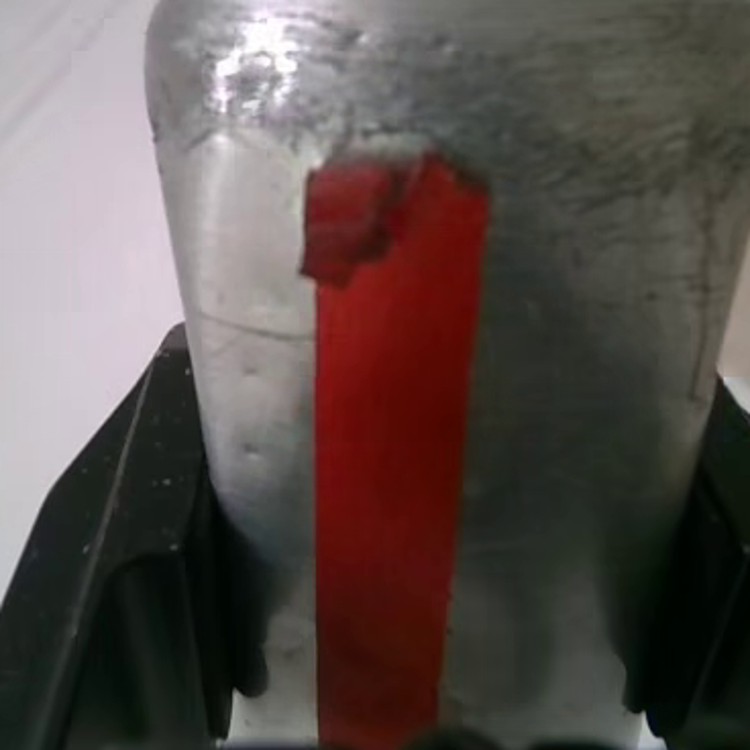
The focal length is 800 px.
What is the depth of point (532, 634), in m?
0.064
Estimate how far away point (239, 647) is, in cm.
7.1
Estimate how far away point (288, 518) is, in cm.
6.1
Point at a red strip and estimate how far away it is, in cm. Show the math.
Pixel: (394, 229)
Endpoints: (317, 450), (461, 458)
Apparent size = √((461 − 317)² + (458 − 450)²) = 144 px
True size ≈ 1.0 cm
Distance = focal length × true size ÷ apparent size = 800 × 1.0 ÷ 144 = 5.6 cm
